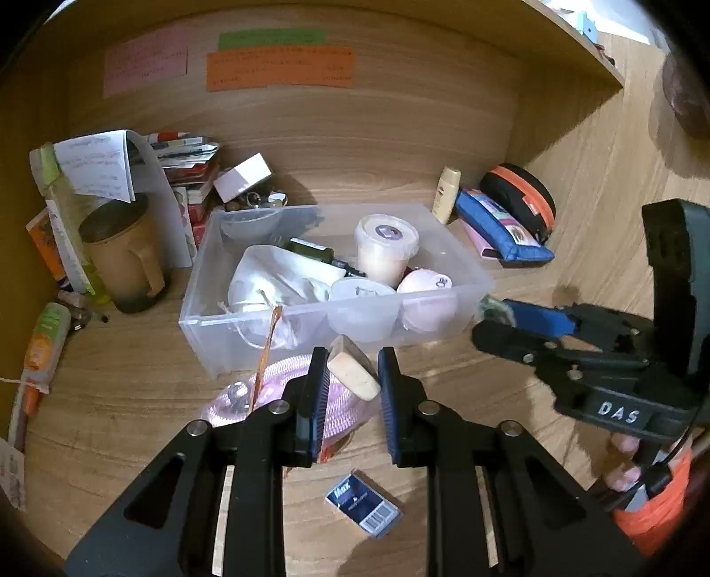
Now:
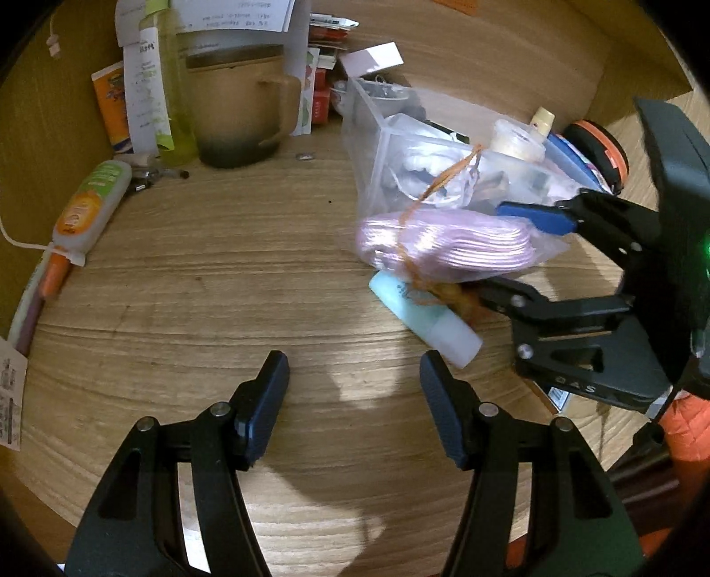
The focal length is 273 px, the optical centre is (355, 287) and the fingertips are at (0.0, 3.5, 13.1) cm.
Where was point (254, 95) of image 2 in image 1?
[128, 261]
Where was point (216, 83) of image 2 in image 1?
[100, 255]
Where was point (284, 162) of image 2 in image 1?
[171, 304]
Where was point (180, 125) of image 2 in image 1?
[95, 275]
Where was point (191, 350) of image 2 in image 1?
[112, 466]
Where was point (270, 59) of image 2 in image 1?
[131, 227]
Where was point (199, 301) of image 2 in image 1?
[114, 434]
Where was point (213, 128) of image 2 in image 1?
[111, 286]
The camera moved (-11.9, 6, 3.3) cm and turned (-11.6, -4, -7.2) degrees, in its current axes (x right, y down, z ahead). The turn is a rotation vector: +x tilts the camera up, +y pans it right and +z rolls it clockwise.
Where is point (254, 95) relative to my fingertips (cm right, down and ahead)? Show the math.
Match in image 1: (128, 261)
Lens distortion: too large to triangulate
Estimated depth ~ 16.7 cm
Right of the camera ~ -8.0 cm
Down from the camera ~ -15.3 cm
Offset = (right, down, depth) - fingertips = (-8.0, -15.3, 16.7) - (0.0, 3.5, 13.1) = (-8.0, -18.8, 3.6) cm
Would closing now pinch that exact spot? no
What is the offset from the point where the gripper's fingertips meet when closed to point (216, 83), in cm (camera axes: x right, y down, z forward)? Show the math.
Match in image 1: (100, 255)
Lens distortion: too large to triangulate
Estimated depth ~ 14.6 cm
Right of the camera ~ -10.7 cm
Down from the camera ~ -15.8 cm
Offset = (right, down, depth) - fingertips = (-10.7, -15.8, 14.6) - (0.0, 3.5, 13.1) = (-10.7, -19.3, 1.5) cm
Would closing now pinch that exact spot? no
